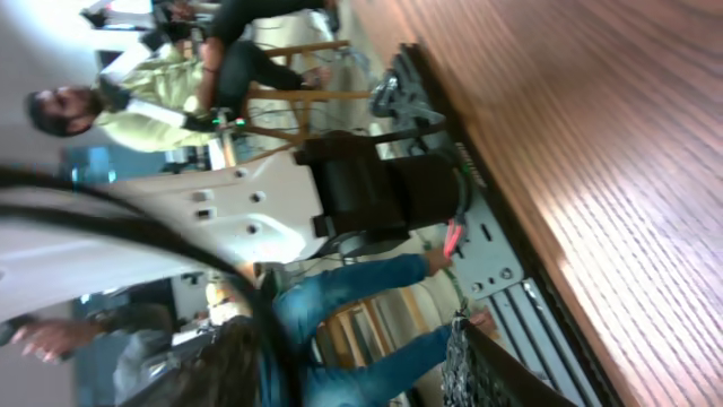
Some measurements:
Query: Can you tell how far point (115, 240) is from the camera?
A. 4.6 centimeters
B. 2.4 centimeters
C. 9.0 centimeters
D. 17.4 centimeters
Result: D.
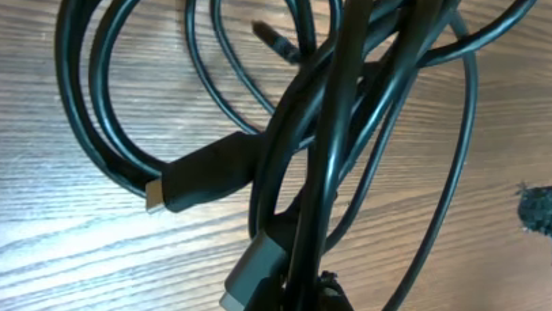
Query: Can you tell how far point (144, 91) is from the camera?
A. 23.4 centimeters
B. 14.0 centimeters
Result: A.
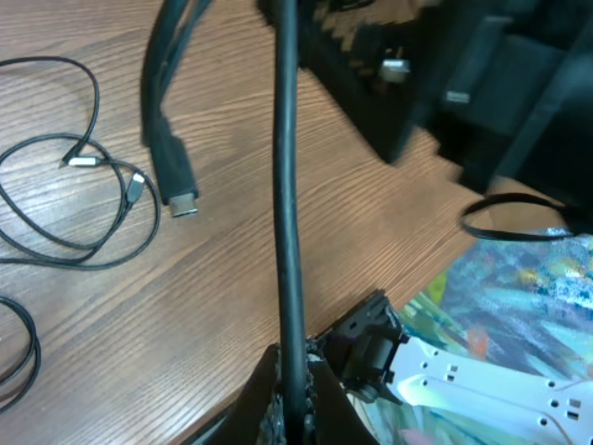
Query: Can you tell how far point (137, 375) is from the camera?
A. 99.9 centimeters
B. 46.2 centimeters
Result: B.
